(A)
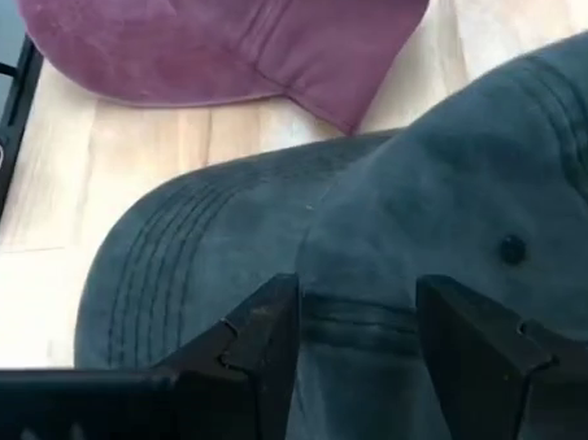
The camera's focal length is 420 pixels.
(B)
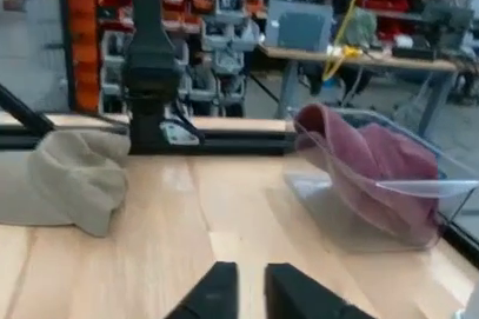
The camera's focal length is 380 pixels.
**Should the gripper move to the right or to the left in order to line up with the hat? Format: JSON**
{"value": "left"}

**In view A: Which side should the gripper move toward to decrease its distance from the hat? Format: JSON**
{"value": "left"}

